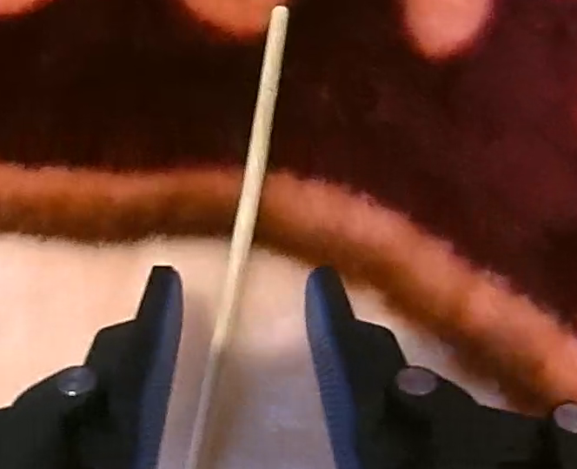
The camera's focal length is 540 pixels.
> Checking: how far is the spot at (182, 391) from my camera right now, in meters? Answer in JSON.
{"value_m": 0.138}
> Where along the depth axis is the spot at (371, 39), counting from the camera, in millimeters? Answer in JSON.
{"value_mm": 154}
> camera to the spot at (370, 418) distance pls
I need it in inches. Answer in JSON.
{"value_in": 3.2}
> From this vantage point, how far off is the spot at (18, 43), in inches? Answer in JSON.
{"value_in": 7.0}
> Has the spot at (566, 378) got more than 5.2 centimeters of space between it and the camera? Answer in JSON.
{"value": true}
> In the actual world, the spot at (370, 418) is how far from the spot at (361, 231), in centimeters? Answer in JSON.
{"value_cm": 6.6}
